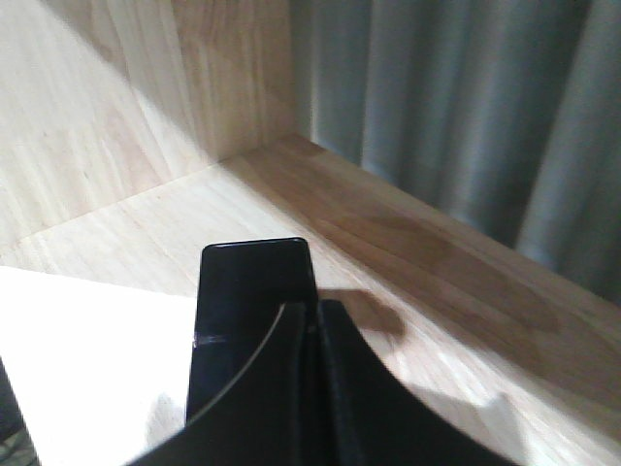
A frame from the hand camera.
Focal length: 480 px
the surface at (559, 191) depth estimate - 13.0 inches
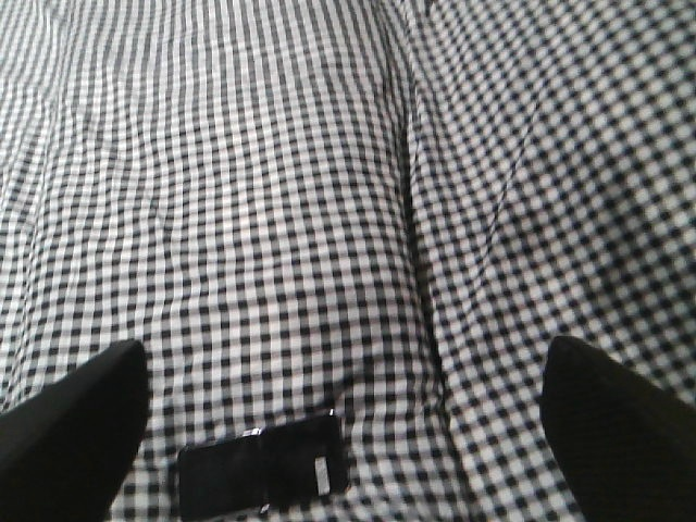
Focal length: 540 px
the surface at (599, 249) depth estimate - 23.8 inches
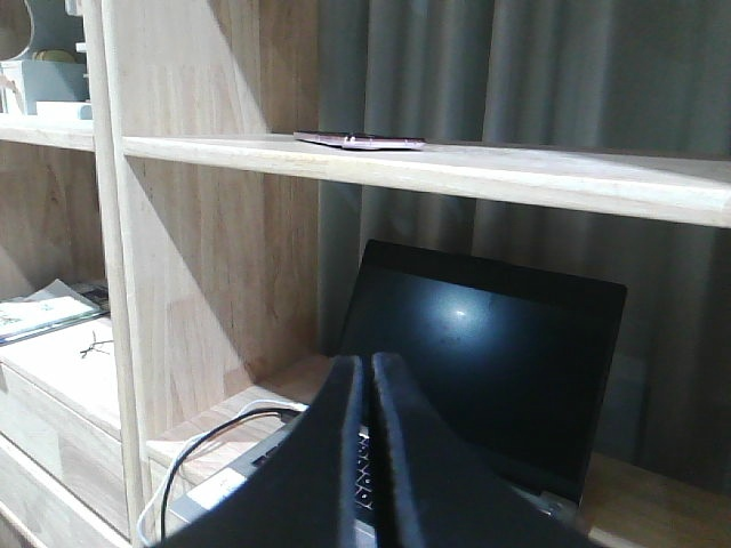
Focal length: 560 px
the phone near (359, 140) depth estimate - 18.2 inches
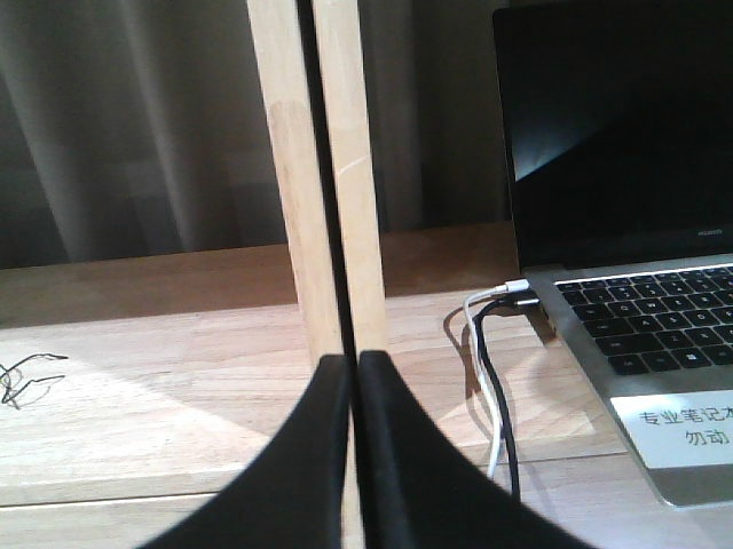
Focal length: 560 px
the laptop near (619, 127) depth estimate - 18.3 inches
